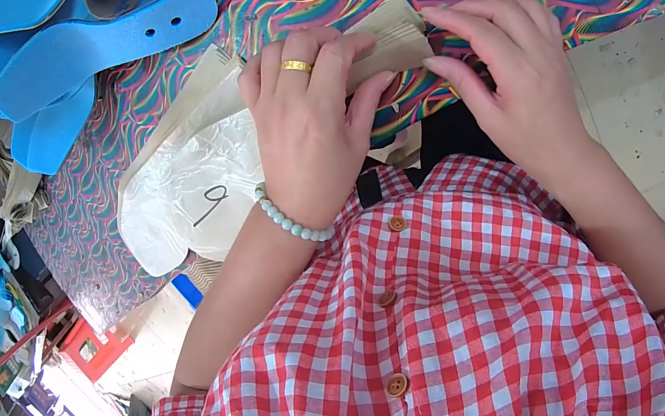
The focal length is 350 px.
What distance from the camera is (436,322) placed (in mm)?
165

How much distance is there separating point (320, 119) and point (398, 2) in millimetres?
114

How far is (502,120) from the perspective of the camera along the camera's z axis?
202mm

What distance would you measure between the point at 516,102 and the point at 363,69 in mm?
110

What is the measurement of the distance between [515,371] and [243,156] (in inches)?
10.50

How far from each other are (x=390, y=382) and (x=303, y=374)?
42 mm

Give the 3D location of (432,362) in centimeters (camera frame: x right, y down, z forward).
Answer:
(4.5, 7.3, 14.9)

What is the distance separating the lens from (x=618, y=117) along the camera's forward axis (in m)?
0.713

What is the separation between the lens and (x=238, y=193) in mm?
326

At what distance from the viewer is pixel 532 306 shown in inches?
5.44

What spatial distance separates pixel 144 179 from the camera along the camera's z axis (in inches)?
14.59

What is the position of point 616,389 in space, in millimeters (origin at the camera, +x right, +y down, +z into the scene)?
(119, 79, 99)

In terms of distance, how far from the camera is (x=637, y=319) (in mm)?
110

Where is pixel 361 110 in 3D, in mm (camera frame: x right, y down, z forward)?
(19, -68, 238)

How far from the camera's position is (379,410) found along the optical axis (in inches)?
5.76

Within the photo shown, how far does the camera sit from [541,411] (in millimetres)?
111

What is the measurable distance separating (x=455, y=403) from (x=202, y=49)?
335mm
